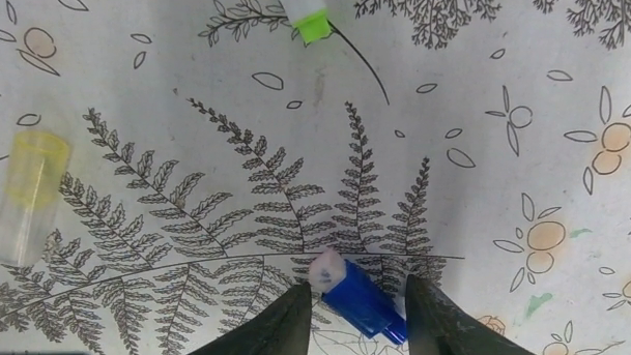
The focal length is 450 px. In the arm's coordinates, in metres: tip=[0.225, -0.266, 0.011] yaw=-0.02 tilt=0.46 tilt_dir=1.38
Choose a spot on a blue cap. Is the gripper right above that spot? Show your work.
Blue cap: pixel (361, 301)
Going straight down, the gripper lands at: (360, 287)
Error right in the image ≈ -0.001 m
Error up in the image ≈ -0.002 m
Image right, in the arm's axes = (cos(yaw), sin(yaw)) = (cos(-0.02), sin(-0.02)) = (1.000, -0.020)
Image up, in the arm's axes = (-sin(yaw), cos(yaw)) = (0.020, 1.000)
Move = error right × image right + error up × image up = -0.001 × (1.000, -0.020) + (-0.002) × (0.020, 1.000) = (-0.001, -0.002) m
Goal = tip + move = (0.225, -0.266) + (-0.001, -0.002) = (0.224, -0.268) m
Distance to move = √((-0.001)² + (-0.002)²) = 0.002 m
Lined up (within 0.02 m)? 0.002 < 0.02, so yes
